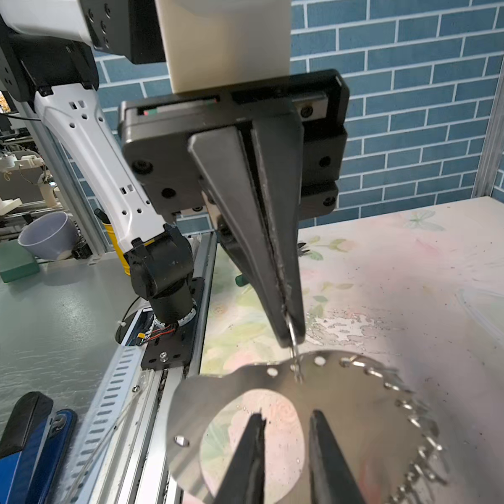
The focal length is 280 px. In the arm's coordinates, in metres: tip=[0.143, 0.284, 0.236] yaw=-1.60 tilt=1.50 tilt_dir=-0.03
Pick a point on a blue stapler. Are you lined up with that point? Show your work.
Blue stapler: pixel (33, 445)
Spot straight below the gripper: below the picture
Error right in the picture: about -0.278 m
Error up in the picture: about 0.107 m
Picture right, in the arm's axes = (cos(yaw), sin(yaw)) = (cos(-1.60), sin(-1.60)) = (-0.029, -1.000)
Picture up, in the arm's axes = (-sin(yaw), cos(yaw)) = (1.000, -0.029)
Move = error right * picture right + error up * picture up = -0.278 * (-0.029, -1.000) + 0.107 * (1.000, -0.029) = (0.115, 0.275) m
Goal = tip + move = (0.143, 0.284) + (0.115, 0.275) = (0.258, 0.559) m
Length of the move = sqrt(0.115^2 + 0.275^2) = 0.298 m
Lined up (within 0.02 m)? 0.298 >= 0.02, so no
